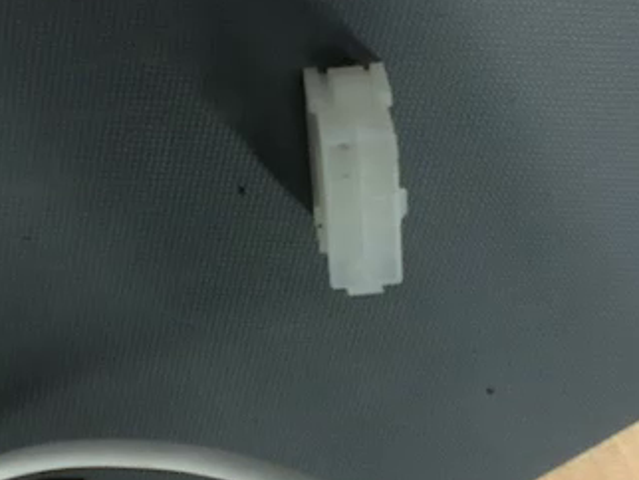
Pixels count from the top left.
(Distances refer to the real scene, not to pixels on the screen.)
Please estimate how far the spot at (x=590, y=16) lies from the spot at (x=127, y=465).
9.9 centimetres
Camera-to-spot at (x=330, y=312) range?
18.4 centimetres
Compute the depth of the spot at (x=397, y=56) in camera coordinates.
16.7 centimetres
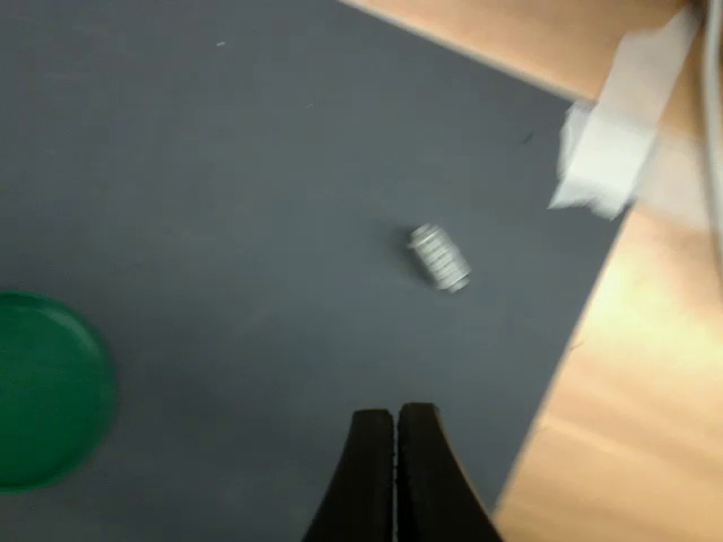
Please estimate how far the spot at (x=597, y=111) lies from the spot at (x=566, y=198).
4.0 centimetres
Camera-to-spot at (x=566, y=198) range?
30.3 centimetres
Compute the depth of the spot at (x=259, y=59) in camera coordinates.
29.4 centimetres
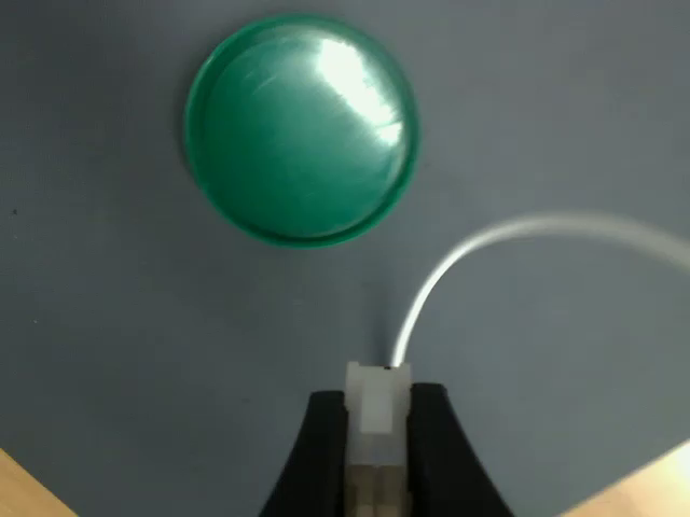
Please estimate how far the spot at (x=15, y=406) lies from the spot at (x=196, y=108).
14.2 centimetres
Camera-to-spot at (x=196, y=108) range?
23.5 centimetres
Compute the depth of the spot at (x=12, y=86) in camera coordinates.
22.8 centimetres
